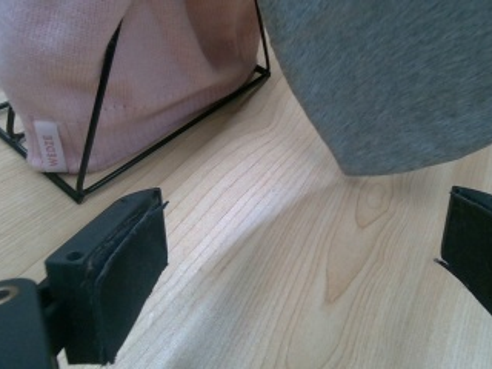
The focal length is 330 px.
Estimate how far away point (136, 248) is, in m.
0.077
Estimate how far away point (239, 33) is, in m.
0.243
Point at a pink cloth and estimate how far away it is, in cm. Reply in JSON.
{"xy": [185, 59], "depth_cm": 19.4}
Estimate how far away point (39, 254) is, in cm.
16.4
